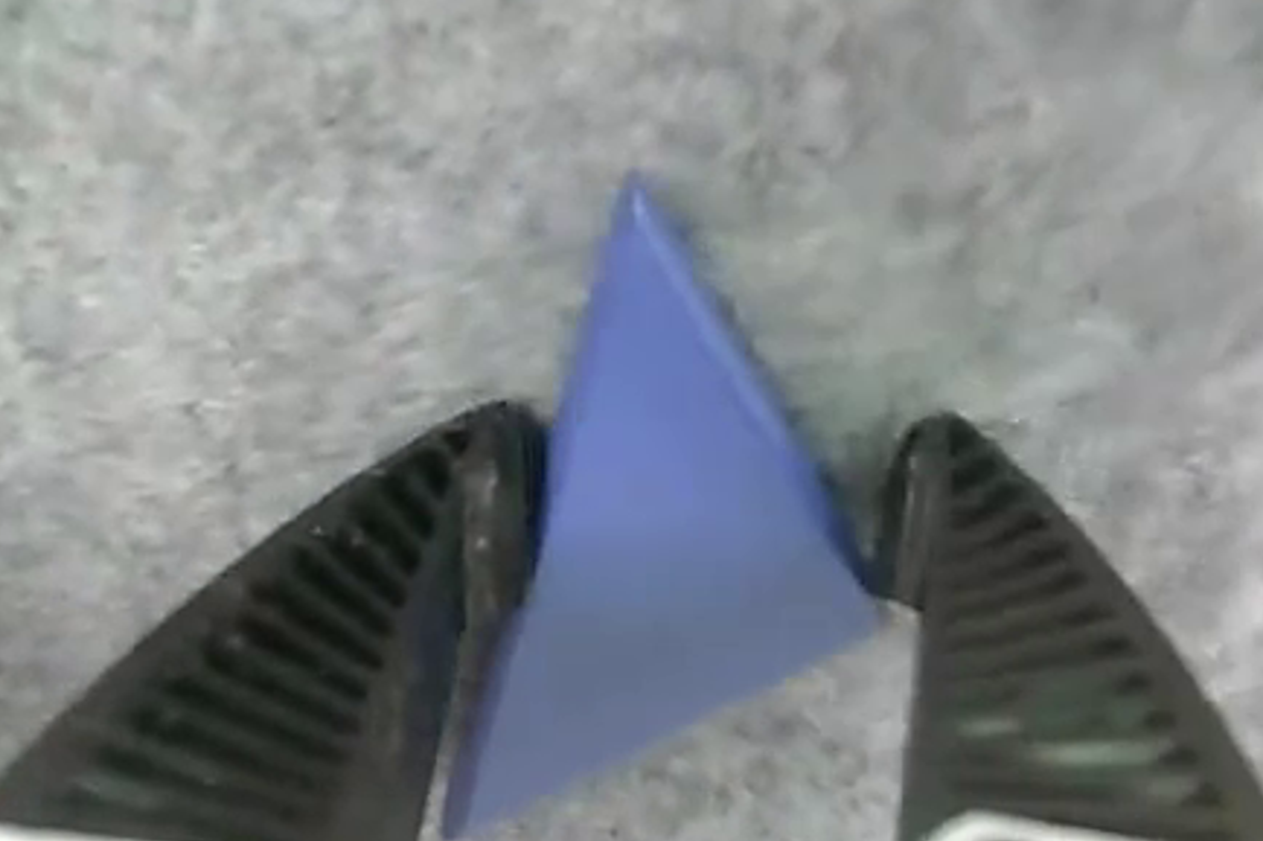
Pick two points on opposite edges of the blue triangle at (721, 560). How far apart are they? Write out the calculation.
Actual size ≈ 3.0 cm
Edges: (544, 509), (874, 604)
Size in the image = √((874 - 544)² + (604 - 509)²) = 343 px
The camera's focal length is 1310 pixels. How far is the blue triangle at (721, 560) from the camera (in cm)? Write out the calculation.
Depth = focal length · actual size / size in the image = 1310 · 3.0 / 343 = 11.5 cm
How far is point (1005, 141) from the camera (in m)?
0.11
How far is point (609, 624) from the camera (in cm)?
11.5
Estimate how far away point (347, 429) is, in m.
0.12
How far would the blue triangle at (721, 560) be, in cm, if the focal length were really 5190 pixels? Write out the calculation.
Depth = focal length · actual size / size in the image = 5190 · 3.0 / 343 = 45.4 cm
